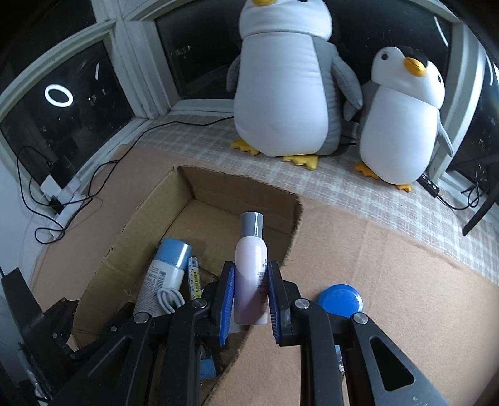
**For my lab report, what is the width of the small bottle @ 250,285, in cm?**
I'd estimate 1.8 centimetres.

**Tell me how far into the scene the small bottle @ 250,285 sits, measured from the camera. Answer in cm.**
It's about 10.7 centimetres away.

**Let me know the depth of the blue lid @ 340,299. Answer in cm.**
Maybe 16.2 centimetres.

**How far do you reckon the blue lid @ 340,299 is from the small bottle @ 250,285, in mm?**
My estimate is 112 millimetres.

